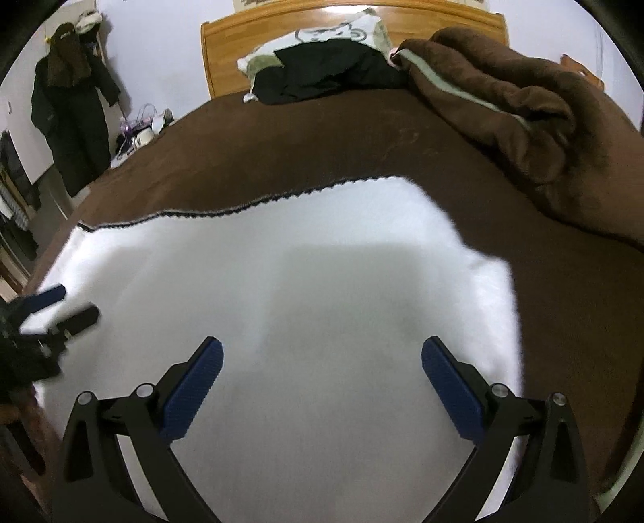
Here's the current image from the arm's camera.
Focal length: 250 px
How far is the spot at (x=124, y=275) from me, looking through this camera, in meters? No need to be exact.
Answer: 0.22 m.
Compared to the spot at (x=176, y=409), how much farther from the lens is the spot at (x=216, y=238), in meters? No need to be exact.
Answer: 0.17 m.
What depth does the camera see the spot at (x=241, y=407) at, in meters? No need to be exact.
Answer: 0.13 m.
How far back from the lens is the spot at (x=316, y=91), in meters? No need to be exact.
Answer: 0.61 m.
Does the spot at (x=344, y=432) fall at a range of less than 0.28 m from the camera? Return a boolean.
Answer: True
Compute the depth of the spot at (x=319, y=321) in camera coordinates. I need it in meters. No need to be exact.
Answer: 0.17 m.
